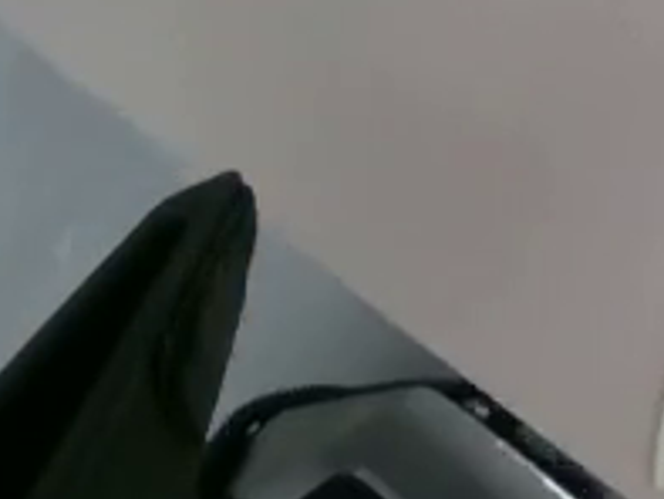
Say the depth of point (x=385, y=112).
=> It's about 376 mm away.
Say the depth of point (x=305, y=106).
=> It's about 391 mm away.
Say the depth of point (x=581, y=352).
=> It's about 329 mm away.
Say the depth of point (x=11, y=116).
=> It's about 1462 mm away.
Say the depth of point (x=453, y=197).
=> It's about 359 mm away.
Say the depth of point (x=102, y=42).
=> It's about 437 mm away.
